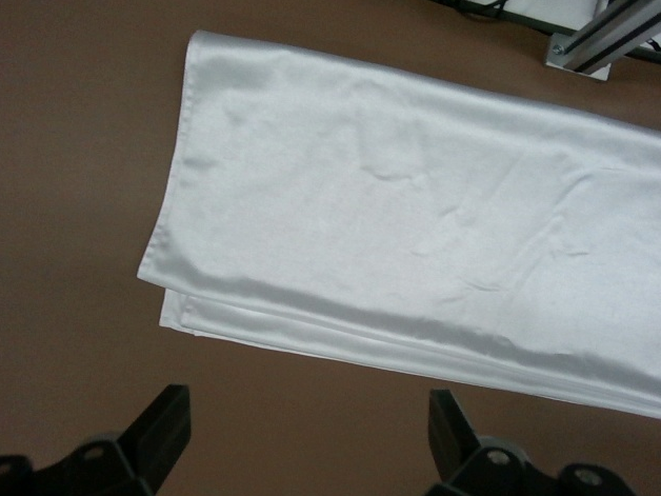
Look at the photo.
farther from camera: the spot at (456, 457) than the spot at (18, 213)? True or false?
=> False.
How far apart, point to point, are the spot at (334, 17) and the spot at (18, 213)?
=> They're about 45.4 centimetres apart.
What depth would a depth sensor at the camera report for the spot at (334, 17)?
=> That's 50.0 centimetres.
